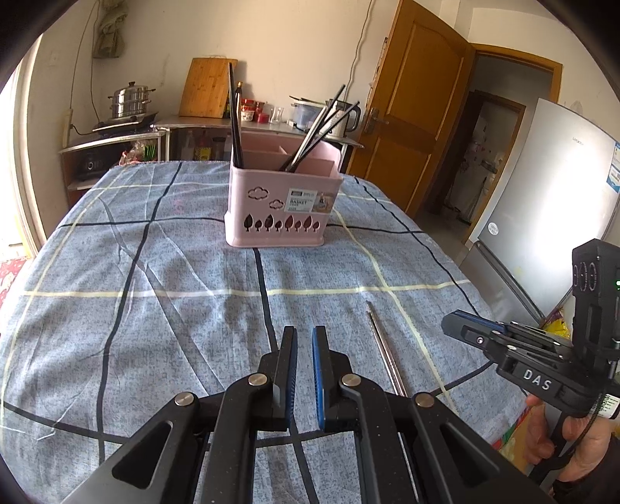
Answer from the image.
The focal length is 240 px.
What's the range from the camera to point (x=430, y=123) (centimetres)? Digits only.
131.6
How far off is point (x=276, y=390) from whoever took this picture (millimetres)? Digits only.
76
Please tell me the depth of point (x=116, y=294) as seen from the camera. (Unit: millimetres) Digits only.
200
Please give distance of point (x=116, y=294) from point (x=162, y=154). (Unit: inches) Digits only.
45.4
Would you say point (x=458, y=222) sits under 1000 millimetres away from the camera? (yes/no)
no
